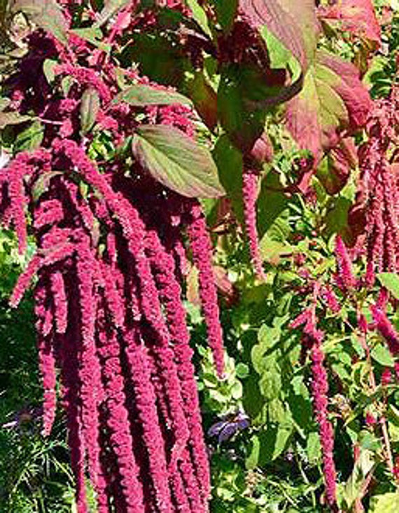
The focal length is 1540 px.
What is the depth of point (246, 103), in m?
1.85
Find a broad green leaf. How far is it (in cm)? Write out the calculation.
Position in the image: (177, 161)
Edges: (136, 132), (223, 194)
Apparent size = sqrt((223 - 136)**2 + (194 - 132)**2) = 107 px
True size ~ 11.9 cm
Distance = focal length * true size / apparent size = 1540 * 11.9 / 107 = 171.3 cm
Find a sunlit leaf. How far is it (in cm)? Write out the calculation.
Position in the image: (327, 104)
Edges: (306, 148), (348, 62)
Apparent size = sqrt((348 - 306)**2 + (148 - 62)**2) = 96 px
True size ~ 11.7 cm
Distance = focal length * true size / apparent size = 1540 * 11.7 / 96 = 187.7 cm
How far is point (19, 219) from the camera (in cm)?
164.9
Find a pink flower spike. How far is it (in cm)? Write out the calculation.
Position in the image: (344, 265)
Edges: (337, 235), (350, 289)
Apparent size = sqrt((350 - 337)**2 + (289 - 235)**2) = 56 px
True size ~ 7.8 cm
Distance = focal length * true size / apparent size = 1540 * 7.8 / 56 = 214.5 cm
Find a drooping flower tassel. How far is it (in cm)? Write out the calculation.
Position in the image: (206, 283)
Edges: (194, 202), (220, 375)
Apparent size = sqrt((220 - 194)**2 + (375 - 202)**2) = 175 px
True size ~ 20.0 cm
Distance = focal length * true size / apparent size = 1540 * 20.0 / 175 = 176.0 cm
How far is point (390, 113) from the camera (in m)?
2.03
